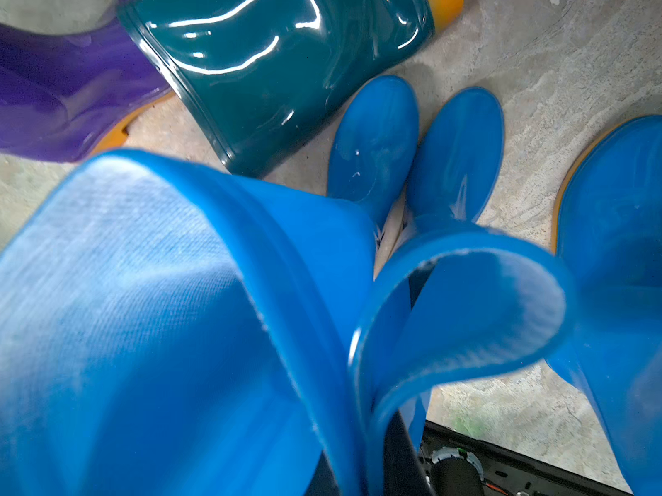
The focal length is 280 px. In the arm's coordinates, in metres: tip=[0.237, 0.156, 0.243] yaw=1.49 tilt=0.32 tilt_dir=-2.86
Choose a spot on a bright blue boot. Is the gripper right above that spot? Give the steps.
Bright blue boot: at (658, 354)
Going straight down, the gripper lands at: (388, 255)
Offset right in the image ≈ 0.176 m
Offset up in the image ≈ -0.027 m
Image right, in the arm's axes = (cos(yaw), sin(yaw)) = (cos(1.49), sin(1.49)) = (0.081, 0.997)
Image up, in the arm's axes = (-sin(yaw), cos(yaw)) = (-0.997, 0.081)
Move = offset right × image right + offset up × image up = 0.176 × (0.081, 0.997) + (-0.027) × (-0.997, 0.081) = (0.041, 0.173) m
Goal = tip + move = (0.237, 0.156) + (0.041, 0.173) = (0.278, 0.329) m
Distance to move = √(0.041² + 0.173²) = 0.178 m
Lined up (within 0.02 m)? 0.178 ≥ 0.02, so no
